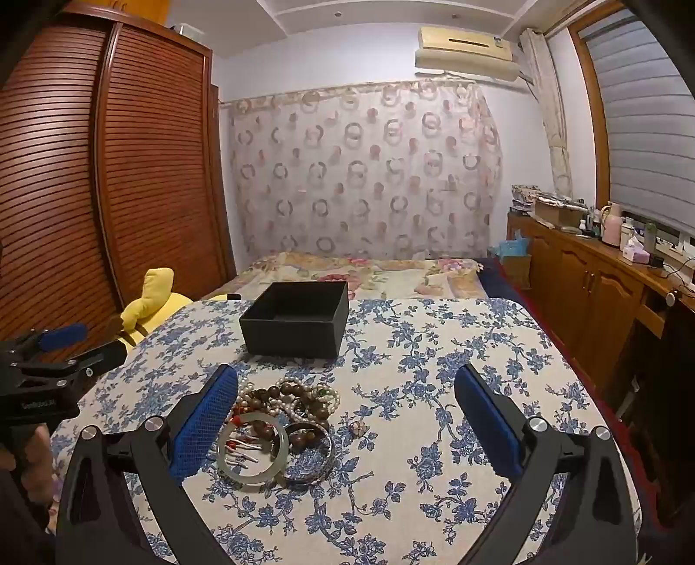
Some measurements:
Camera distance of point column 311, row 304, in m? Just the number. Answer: 0.437
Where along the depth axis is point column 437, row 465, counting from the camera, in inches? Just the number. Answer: 7.3
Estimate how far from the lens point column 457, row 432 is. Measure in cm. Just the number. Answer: 21.2
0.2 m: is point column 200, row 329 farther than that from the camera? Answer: Yes
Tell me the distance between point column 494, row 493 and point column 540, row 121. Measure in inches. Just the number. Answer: 104.8
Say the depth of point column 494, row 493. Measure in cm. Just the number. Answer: 14.5
